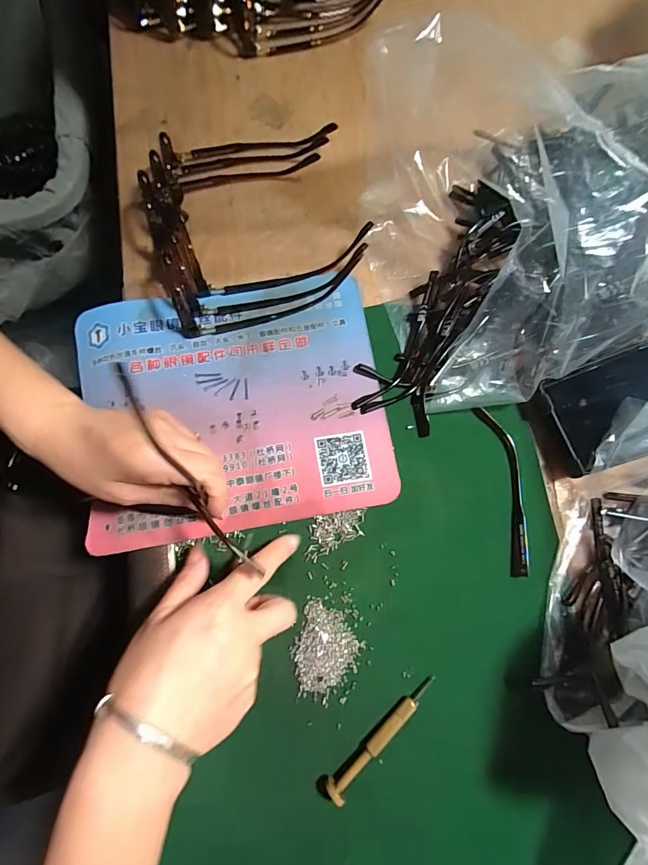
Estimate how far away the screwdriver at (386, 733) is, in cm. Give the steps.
Edge pixels: (431, 675), (332, 803)
Physical span parallel to the image plane ≈ 10.6 cm
Span in the image = √((431 - 332)² + (803 - 675)²) = 162 px
Focal length ≈ 390 px
Depth = focal length · physical span / span in the image = 390 · 10.6 / 162 = 25.5 cm
